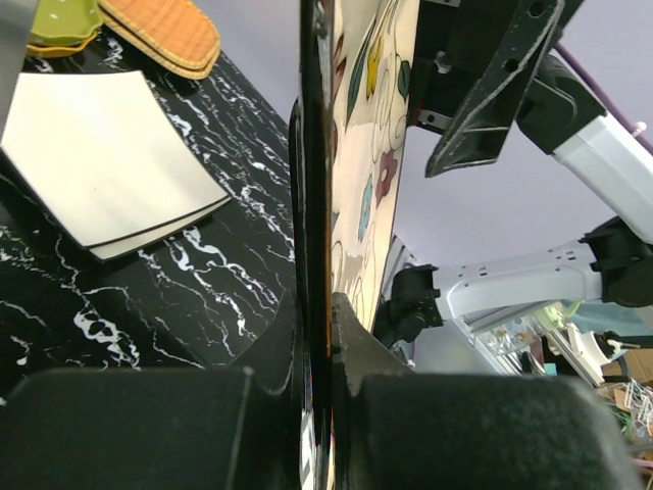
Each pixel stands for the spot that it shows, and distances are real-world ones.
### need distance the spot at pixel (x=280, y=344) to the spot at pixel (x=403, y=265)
772 mm

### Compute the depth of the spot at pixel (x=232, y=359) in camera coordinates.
82 mm

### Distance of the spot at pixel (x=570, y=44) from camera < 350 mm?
nope

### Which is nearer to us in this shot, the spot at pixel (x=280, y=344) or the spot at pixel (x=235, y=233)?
the spot at pixel (x=280, y=344)

